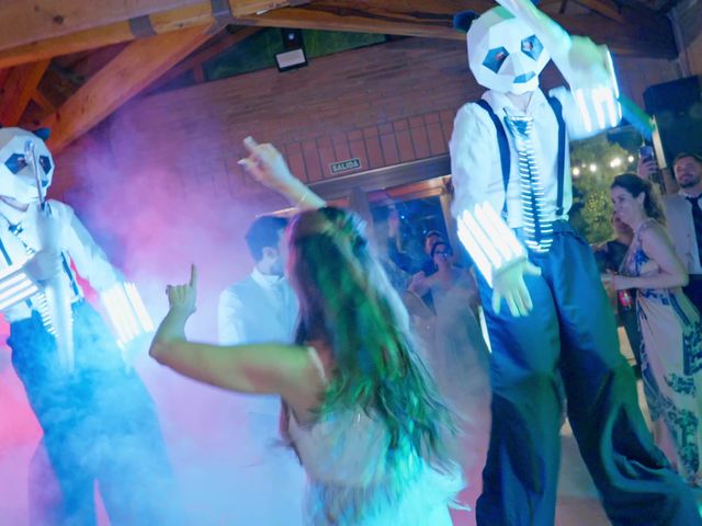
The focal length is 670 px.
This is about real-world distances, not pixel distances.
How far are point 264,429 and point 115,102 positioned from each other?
6.43 ft

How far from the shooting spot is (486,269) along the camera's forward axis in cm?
181

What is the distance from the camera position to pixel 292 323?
108 inches

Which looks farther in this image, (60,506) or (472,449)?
(472,449)

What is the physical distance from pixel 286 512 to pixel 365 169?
2.35 m

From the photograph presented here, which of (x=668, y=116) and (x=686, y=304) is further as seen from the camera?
(x=668, y=116)

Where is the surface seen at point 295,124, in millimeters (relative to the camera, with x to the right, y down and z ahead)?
(-358, -896, 4348)

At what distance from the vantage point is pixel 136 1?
103 inches

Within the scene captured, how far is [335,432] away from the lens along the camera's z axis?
1349 millimetres

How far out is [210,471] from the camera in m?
3.44

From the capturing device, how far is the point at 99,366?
2.29 meters

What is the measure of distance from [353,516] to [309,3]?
3.05m

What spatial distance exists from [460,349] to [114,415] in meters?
1.98

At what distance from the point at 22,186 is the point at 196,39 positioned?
133cm

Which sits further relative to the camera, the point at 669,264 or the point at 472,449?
the point at 472,449

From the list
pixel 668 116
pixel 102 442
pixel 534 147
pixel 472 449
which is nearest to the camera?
pixel 534 147

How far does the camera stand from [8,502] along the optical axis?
2.87 metres

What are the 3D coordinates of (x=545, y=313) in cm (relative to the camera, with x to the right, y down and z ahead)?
(52, 14, 178)

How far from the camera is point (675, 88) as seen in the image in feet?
13.0

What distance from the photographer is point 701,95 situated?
3.92 meters

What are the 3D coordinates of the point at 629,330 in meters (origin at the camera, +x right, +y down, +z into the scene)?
(1.57, 0.38, 3.81)

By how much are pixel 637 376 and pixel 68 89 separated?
409 cm

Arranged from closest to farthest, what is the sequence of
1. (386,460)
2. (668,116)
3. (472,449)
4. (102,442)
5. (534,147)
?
(386,460)
(534,147)
(102,442)
(472,449)
(668,116)
